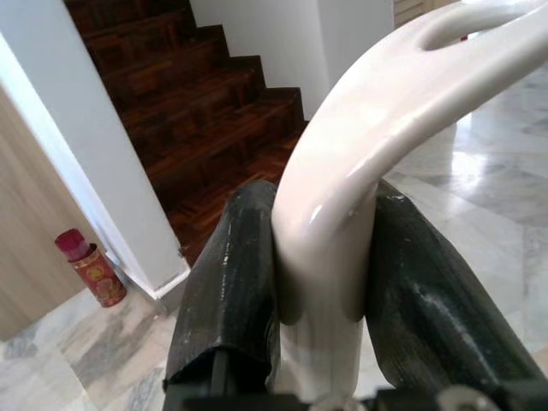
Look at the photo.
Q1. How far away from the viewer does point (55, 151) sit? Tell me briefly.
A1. Estimated at 1.00 m.

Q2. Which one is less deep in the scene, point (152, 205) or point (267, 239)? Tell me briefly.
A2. The closer one is point (267, 239).

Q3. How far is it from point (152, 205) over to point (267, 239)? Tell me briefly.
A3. roughly 1.02 m

